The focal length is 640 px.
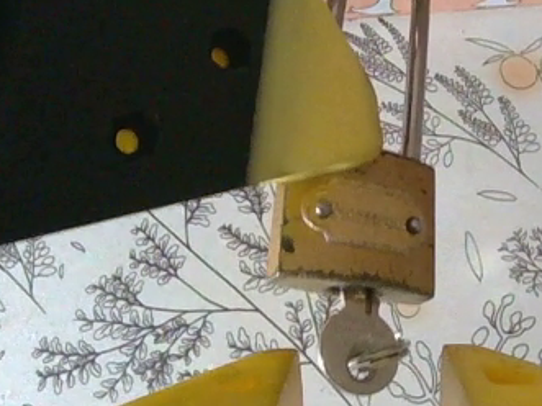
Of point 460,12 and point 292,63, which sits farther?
point 460,12

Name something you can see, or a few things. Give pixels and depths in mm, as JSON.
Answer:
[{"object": "key", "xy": [362, 346], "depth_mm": 109}, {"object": "small brass padlock", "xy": [356, 230], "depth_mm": 111}]

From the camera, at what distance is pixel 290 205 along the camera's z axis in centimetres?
10.9

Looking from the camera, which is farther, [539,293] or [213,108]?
[539,293]

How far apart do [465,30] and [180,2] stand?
0.130m

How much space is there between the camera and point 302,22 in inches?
3.69

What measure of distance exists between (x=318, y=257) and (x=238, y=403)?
0.118 feet

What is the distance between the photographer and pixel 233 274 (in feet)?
0.618

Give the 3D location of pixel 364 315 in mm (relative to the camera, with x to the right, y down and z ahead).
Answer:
(16, 19, 110)

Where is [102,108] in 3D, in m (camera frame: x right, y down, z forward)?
(-0.019, -0.011, 0.077)

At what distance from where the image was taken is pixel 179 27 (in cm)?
8.2

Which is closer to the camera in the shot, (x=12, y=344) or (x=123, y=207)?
(x=123, y=207)

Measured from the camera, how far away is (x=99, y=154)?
77 mm

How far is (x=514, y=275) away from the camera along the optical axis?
6.88 inches

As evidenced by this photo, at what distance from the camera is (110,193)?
0.256 feet

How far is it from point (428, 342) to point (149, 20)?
128mm

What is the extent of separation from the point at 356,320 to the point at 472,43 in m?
0.113

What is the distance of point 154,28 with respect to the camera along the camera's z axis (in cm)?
8.0
